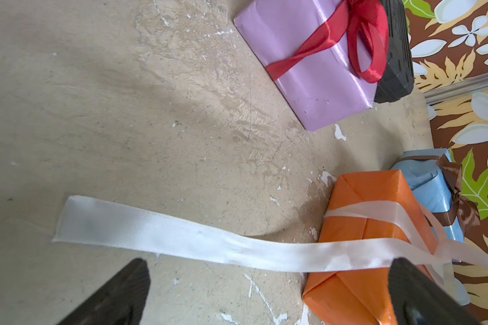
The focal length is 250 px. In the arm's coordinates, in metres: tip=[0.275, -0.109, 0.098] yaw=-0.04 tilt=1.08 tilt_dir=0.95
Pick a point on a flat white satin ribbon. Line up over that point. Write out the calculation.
Flat white satin ribbon: at (188, 240)
Spot straight below the gripper: (171, 259)
Error right in the picture ~ 0.011 m
Error up in the picture ~ 0.010 m
Picture right, in the arm's axes = (cos(yaw), sin(yaw)) = (cos(-0.04), sin(-0.04)) = (0.999, -0.040)
Picture up, in the arm's axes = (-sin(yaw), cos(yaw)) = (0.040, 0.999)
Move = error right * picture right + error up * picture up = 0.011 * (0.999, -0.040) + 0.010 * (0.040, 0.999) = (0.011, 0.010) m
Target = tip + move = (0.275, -0.109) + (0.011, 0.010) = (0.286, -0.099) m
Distance to move = sqrt(0.011**2 + 0.010**2) = 0.015 m
Already lined up (within 0.02 m)? 0.015 < 0.02, so yes
